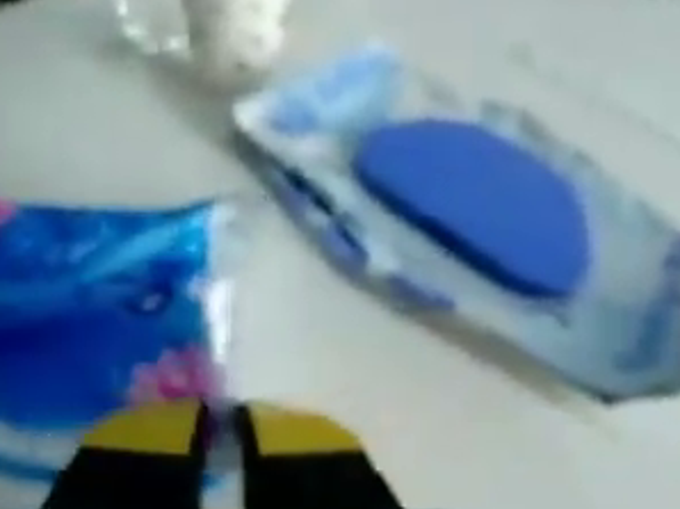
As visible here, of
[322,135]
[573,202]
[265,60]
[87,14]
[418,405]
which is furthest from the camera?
[87,14]

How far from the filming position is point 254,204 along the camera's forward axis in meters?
0.191

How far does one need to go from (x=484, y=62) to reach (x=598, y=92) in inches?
3.55

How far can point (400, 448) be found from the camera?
127 millimetres

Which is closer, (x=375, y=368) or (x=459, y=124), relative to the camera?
(x=375, y=368)

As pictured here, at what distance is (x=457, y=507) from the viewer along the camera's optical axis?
116mm

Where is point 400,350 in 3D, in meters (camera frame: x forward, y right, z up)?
(0.150, 0.020, -0.030)

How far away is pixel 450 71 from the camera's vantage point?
0.968 feet

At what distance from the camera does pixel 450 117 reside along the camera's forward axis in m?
0.227

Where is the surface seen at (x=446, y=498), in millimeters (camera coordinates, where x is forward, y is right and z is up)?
(117, 32, -65)

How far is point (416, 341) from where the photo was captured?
0.153 meters

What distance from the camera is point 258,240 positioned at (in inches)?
6.95

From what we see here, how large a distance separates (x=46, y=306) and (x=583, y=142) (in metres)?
0.268

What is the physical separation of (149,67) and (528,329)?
10.40 inches

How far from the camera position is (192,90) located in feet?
0.838

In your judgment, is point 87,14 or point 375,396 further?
point 87,14

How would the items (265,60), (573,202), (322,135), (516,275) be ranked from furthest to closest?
(265,60)
(322,135)
(573,202)
(516,275)

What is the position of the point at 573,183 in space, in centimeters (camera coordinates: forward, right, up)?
(19.7, 10.6, 2.7)

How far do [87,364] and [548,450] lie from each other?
0.442 ft

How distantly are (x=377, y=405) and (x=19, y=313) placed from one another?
10.5 cm

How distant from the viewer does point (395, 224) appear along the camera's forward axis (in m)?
0.183

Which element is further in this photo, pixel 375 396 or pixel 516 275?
pixel 516 275

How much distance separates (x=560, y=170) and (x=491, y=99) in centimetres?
9.0
